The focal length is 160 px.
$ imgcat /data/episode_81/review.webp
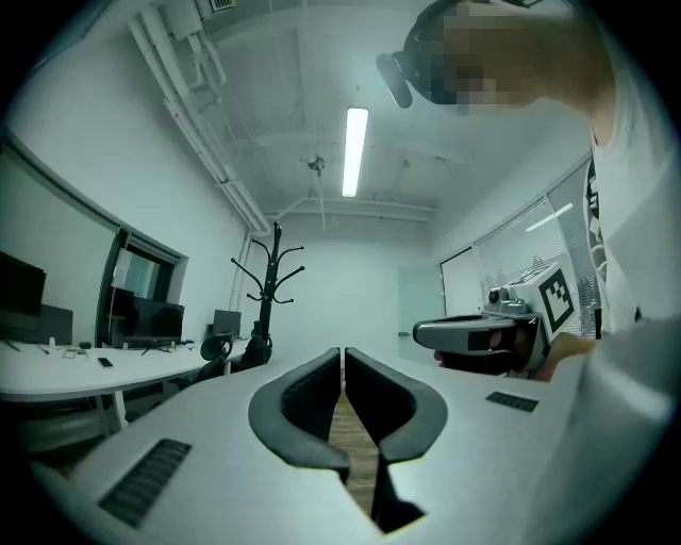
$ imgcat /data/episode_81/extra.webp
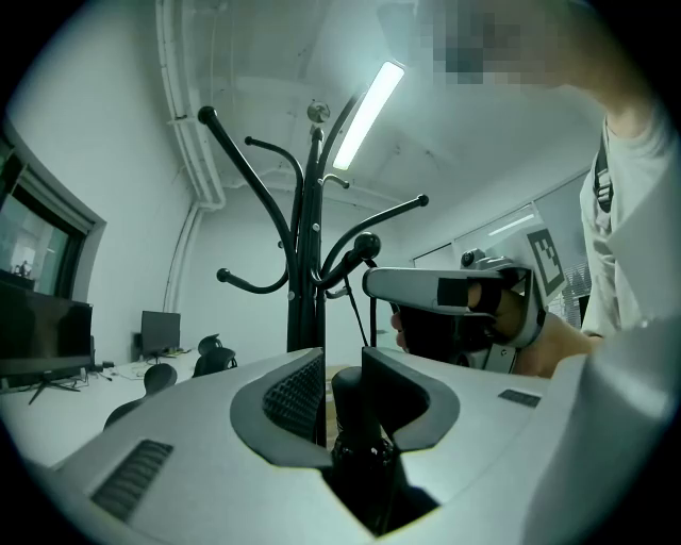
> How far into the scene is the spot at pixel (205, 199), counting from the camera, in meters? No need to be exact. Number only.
1.8
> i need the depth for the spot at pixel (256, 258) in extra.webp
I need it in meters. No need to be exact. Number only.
2.2
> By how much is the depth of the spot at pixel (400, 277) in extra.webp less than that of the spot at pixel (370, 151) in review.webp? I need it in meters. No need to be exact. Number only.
2.1
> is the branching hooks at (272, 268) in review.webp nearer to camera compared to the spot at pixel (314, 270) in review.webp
yes
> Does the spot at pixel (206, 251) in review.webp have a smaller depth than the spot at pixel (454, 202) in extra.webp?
yes
